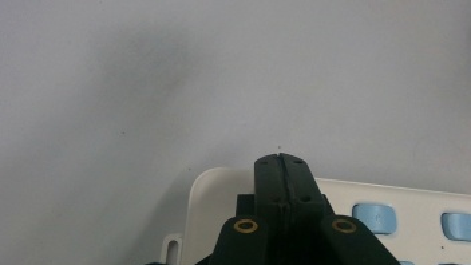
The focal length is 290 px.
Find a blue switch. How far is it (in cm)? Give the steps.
Pixel: (463, 229)
Edge pixels: (462, 213), (462, 240)
Apparent size = 240 - 213 = 27 px
True size ≈ 1.2 cm
Distance = focal length * true size / apparent size = 290 * 1.2 / 27 = 12.9 cm
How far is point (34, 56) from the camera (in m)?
0.15
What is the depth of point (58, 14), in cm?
15.9
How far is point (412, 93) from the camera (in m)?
0.19
